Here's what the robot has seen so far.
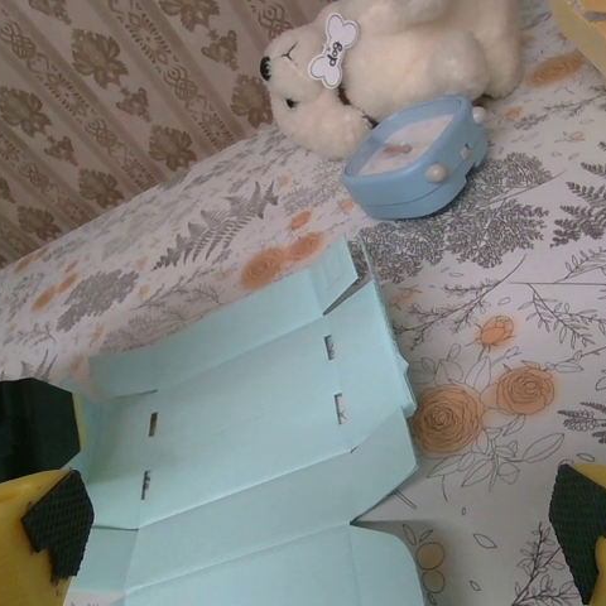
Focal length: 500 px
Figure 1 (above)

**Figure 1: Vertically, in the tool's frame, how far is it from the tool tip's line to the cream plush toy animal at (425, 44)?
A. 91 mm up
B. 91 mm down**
A

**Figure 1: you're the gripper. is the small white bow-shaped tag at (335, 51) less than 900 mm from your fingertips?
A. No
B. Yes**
B

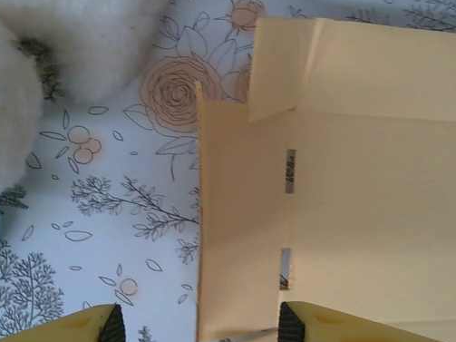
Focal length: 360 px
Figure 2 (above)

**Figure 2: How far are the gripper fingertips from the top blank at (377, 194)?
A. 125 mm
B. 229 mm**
A

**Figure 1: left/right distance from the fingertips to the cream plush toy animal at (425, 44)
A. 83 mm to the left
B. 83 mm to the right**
B

